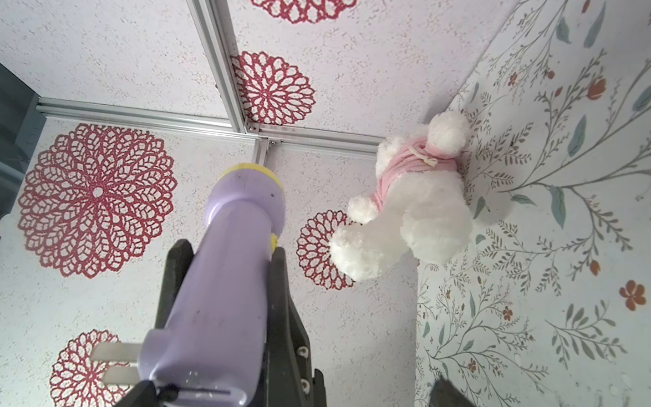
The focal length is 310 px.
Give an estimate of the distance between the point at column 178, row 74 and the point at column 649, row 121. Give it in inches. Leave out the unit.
26.3

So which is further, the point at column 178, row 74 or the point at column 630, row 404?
point at column 178, row 74

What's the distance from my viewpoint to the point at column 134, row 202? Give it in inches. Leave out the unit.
27.0

